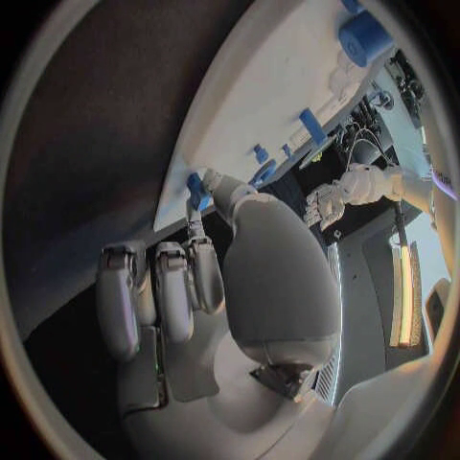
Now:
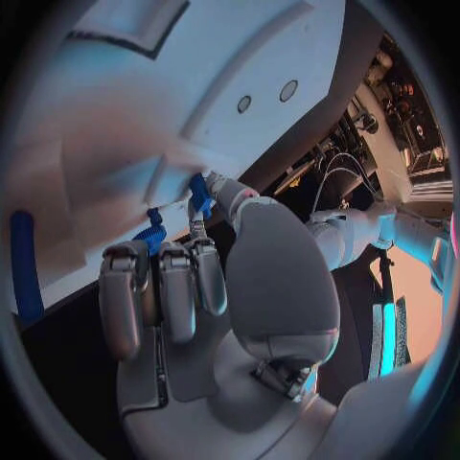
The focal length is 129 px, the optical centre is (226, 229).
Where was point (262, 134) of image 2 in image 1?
[327, 117]
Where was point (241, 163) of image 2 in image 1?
hidden
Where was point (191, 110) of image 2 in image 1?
[322, 107]
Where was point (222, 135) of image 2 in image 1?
[322, 116]
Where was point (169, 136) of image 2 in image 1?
[315, 113]
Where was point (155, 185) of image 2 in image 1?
[301, 130]
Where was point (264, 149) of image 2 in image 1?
[323, 124]
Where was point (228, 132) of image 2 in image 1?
[323, 116]
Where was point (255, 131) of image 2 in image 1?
[327, 116]
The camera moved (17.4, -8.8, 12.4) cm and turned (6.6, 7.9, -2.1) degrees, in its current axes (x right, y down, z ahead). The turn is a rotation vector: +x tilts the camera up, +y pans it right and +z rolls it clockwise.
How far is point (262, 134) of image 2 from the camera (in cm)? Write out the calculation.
Same point in image 1: (327, 117)
Lens distortion: too large to triangulate
Depth ≈ 13.5 cm
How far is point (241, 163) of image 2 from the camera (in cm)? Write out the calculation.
Same point in image 1: hidden, so can't triangulate
Depth ≈ 17.3 cm
